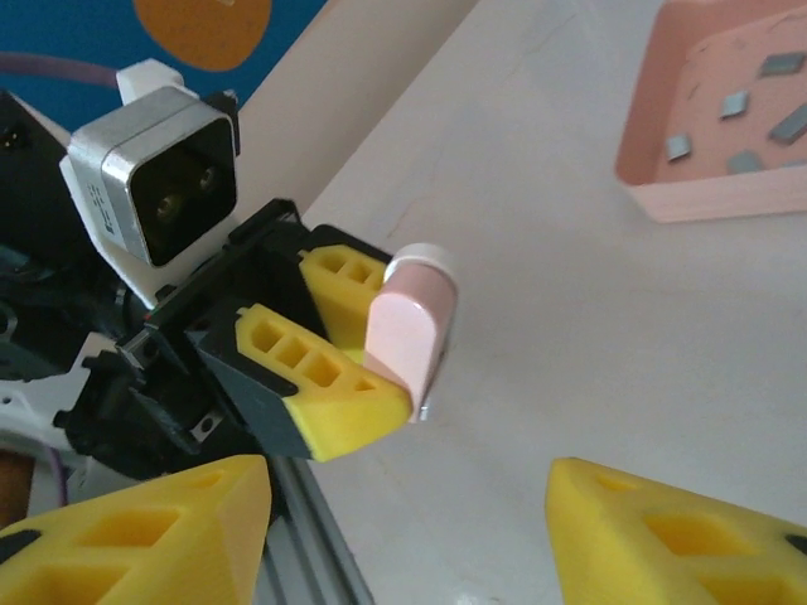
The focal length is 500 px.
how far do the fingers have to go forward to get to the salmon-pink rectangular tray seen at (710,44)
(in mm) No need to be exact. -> 333
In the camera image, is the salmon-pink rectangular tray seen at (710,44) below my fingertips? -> no
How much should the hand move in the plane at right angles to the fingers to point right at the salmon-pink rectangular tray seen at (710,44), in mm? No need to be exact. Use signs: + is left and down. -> (-219, -79)
